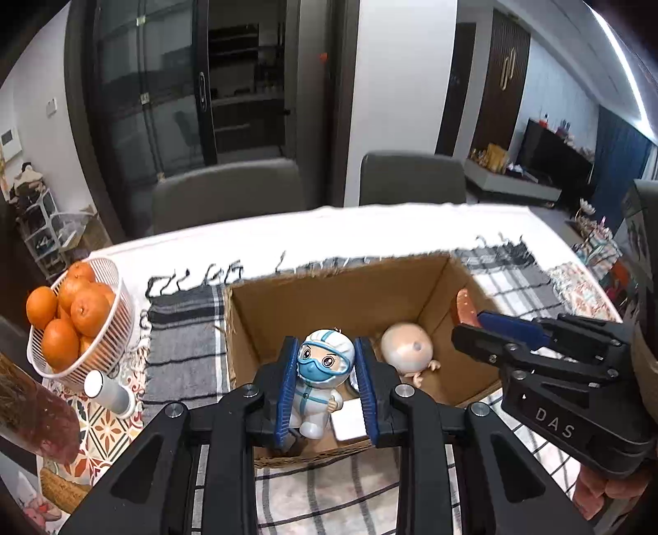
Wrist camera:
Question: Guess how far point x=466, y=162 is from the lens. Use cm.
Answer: roughly 225.6 cm

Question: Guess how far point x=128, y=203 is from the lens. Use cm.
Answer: roughly 119.2 cm

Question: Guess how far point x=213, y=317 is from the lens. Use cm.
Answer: roughly 35.5 cm

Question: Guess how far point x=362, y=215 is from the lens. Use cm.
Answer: roughly 56.4 cm

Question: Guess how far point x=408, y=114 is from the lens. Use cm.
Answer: roughly 115.3 cm

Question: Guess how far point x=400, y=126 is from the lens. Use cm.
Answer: roughly 120.4 cm

